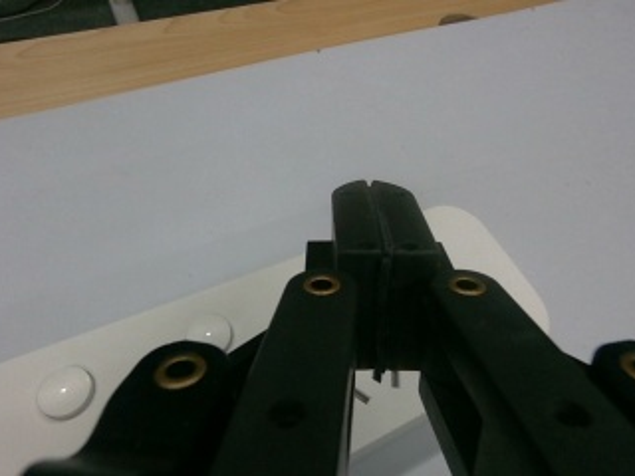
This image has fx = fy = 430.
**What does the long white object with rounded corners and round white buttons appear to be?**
It appears to be a white power strip.

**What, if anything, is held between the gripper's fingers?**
Nothing can be seen held between the gripper's fingers, which are closed together.

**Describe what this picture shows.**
A black robotic gripper is seen from above over a white power strip on a pale surface, with a light wooden edge beyond it.

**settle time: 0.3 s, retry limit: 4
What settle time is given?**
The settle time is 0.3 s.

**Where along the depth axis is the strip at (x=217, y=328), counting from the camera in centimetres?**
13.9

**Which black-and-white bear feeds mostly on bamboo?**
The giant panda

